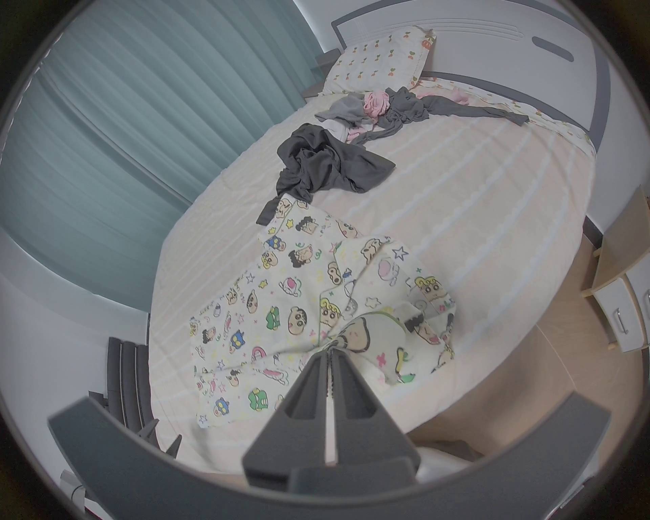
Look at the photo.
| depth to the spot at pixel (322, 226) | 14 inches |
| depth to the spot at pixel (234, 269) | 18 inches |
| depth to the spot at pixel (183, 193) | 45 inches |
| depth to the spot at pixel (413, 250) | 11 inches |
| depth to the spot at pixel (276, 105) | 42 inches |
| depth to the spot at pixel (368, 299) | 11 inches |
